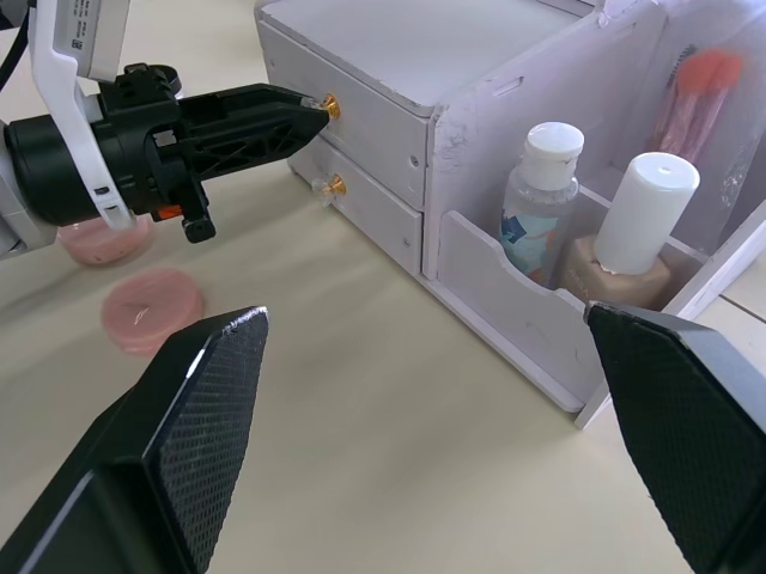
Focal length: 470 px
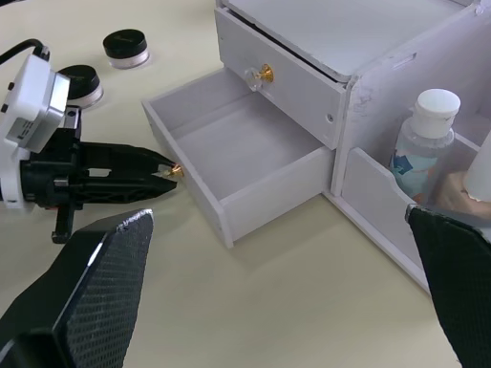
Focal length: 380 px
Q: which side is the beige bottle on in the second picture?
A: right
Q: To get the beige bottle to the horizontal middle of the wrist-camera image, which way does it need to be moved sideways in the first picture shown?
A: left
